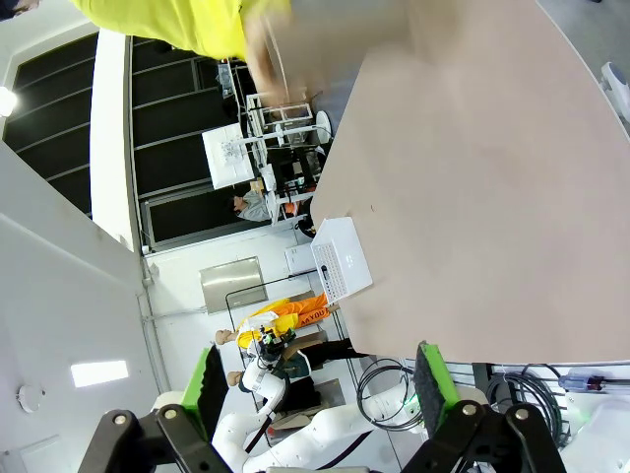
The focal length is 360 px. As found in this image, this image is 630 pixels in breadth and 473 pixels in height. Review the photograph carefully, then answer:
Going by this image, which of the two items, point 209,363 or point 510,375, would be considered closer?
point 209,363

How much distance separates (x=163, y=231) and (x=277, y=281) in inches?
62.77

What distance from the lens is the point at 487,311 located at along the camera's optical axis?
0.482 m

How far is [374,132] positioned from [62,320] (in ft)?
8.917

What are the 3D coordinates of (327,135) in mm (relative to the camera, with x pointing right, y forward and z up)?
(108, 3243, 1051)

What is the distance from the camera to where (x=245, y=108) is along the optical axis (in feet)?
14.020

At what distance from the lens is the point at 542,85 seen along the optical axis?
0.939 feet

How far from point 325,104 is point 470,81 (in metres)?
3.020

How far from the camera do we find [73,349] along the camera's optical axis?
2.275m

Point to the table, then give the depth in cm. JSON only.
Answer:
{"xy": [472, 197], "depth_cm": 45.7}

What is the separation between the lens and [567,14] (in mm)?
221

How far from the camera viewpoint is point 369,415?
1.010 m

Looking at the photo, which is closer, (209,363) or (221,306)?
(209,363)

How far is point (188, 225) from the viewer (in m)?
4.359

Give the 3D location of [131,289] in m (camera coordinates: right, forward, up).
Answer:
(-2.165, 3.802, -0.486)

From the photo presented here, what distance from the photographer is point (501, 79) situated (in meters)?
0.339

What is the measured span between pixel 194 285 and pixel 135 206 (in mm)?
1276

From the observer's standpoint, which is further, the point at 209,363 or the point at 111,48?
the point at 111,48

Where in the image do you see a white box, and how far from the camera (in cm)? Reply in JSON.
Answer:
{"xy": [340, 258], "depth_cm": 104.8}
